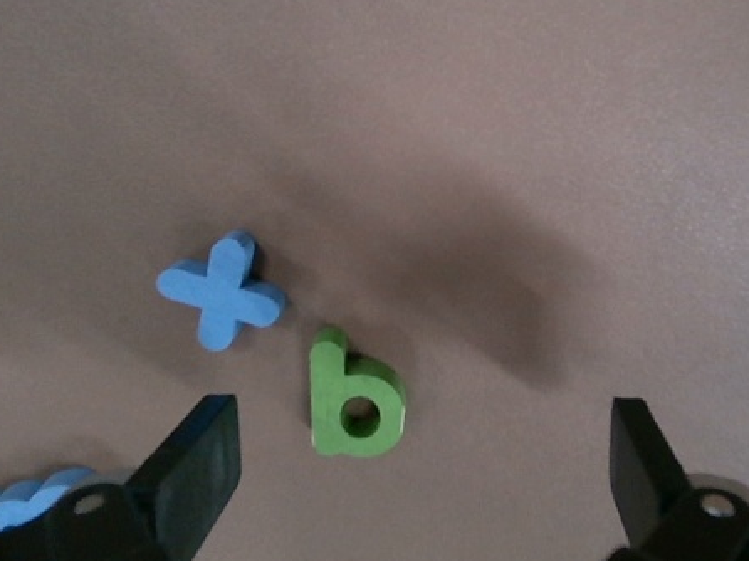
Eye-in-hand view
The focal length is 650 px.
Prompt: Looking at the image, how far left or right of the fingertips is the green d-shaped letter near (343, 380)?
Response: Left: 20 mm

